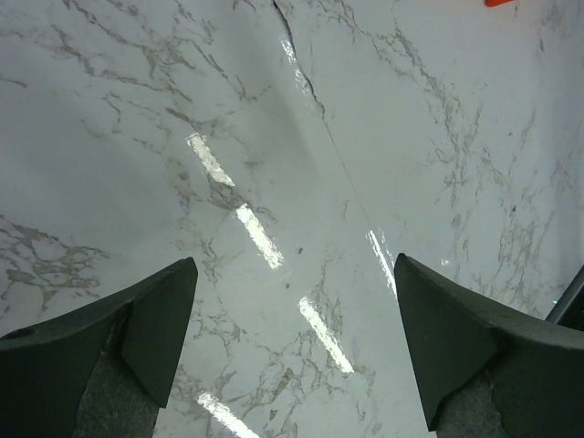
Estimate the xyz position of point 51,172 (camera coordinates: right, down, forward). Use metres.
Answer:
(-0.096, -0.019, 0.138)

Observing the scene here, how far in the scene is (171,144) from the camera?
6.30 inches

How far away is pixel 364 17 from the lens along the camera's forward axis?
7.93 inches

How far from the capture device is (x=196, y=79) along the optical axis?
159 mm

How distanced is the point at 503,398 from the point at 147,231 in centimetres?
14.7

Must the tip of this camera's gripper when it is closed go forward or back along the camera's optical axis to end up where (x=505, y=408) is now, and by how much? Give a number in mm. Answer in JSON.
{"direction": "back", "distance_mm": 79}

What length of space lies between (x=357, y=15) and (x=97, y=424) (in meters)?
0.214

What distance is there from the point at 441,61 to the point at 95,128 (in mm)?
220

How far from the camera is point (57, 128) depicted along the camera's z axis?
0.136 m

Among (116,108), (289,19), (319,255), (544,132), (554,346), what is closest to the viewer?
(554,346)

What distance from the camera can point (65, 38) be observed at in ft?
0.428

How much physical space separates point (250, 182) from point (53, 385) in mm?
135

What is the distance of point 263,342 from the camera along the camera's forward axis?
218 mm

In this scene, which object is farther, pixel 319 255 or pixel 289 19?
pixel 319 255

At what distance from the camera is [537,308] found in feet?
1.505

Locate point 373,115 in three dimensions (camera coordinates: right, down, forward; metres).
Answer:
(0.048, -0.065, 0.223)

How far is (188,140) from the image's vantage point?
164 millimetres

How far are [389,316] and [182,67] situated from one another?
0.745ft

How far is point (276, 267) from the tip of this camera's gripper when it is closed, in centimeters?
6.2

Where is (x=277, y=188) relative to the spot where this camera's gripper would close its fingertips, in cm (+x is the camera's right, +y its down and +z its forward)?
(-0.9, -3.6, 4.8)

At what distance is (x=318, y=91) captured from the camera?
0.645 ft

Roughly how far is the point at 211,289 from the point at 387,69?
167mm

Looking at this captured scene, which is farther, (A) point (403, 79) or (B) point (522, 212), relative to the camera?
(B) point (522, 212)

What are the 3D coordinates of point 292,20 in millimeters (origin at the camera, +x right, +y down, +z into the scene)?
(-2, -100, 178)

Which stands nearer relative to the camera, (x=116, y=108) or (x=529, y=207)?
(x=116, y=108)

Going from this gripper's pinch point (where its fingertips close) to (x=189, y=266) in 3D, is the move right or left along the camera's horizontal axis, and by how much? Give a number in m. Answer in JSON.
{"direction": "left", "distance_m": 0.041}

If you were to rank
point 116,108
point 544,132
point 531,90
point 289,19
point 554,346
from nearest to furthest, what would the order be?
point 554,346, point 116,108, point 289,19, point 531,90, point 544,132
